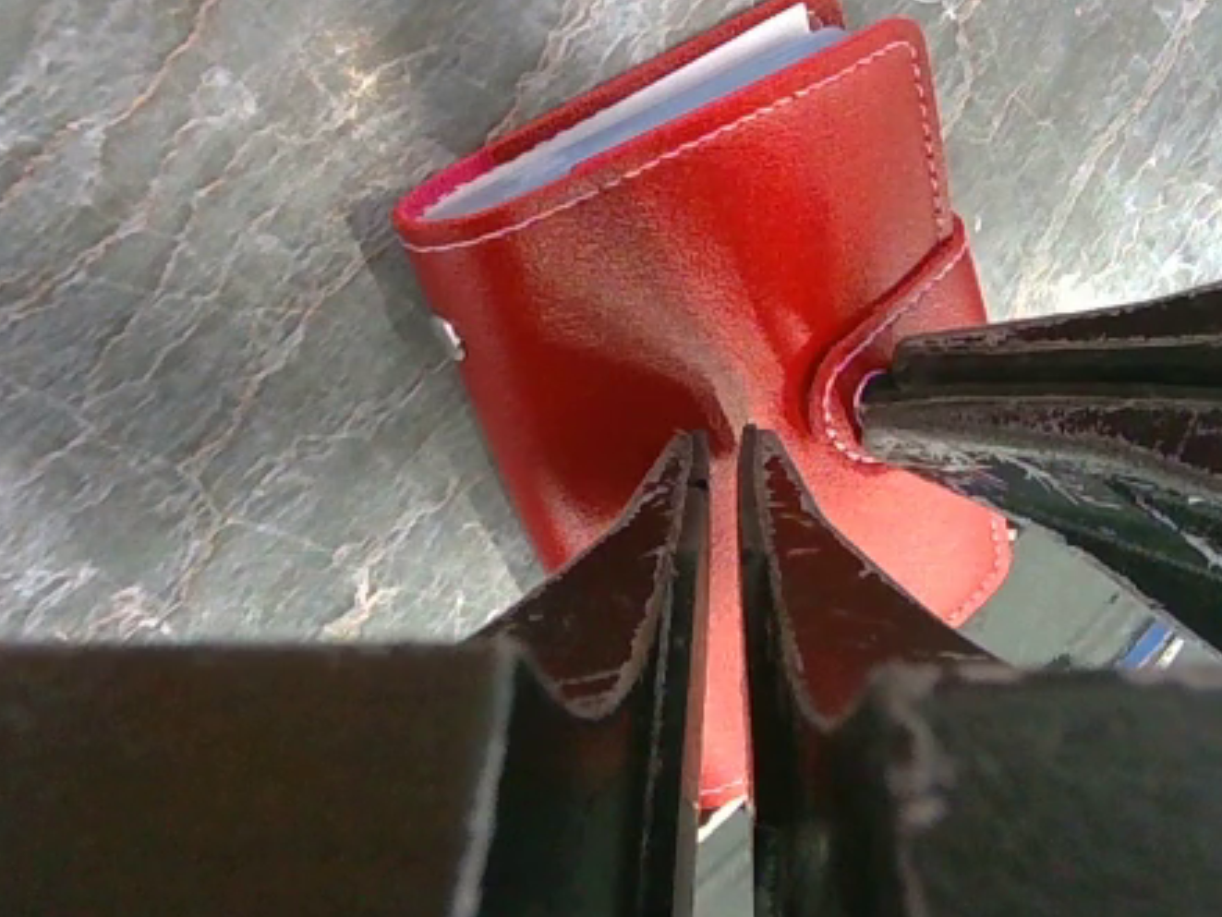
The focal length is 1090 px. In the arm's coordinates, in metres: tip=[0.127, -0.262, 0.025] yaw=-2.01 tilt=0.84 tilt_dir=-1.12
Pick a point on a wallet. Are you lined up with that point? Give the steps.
Wallet: at (705, 247)
Going straight down, the gripper lands at: (651, 426)
Gap right in the picture ≈ -0.001 m
Gap up in the picture ≈ 0.030 m
Picture right, in the arm's axes = (cos(yaw), sin(yaw)) = (cos(-2.01), sin(-2.01)) = (-0.425, -0.905)
Picture up, in the arm's axes = (-sin(yaw), cos(yaw)) = (0.905, -0.425)
Move = gap right × picture right + gap up × picture up = -0.001 × (-0.425, -0.905) + 0.030 × (0.905, -0.425) = (0.028, -0.012) m
New position = tip + move = (0.127, -0.262) + (0.028, -0.012) = (0.155, -0.274) m
Length of the move = √(0.028² + (-0.012)²) = 0.030 m
Lined up (within 0.02 m)? 0.030 ≥ 0.02, so no
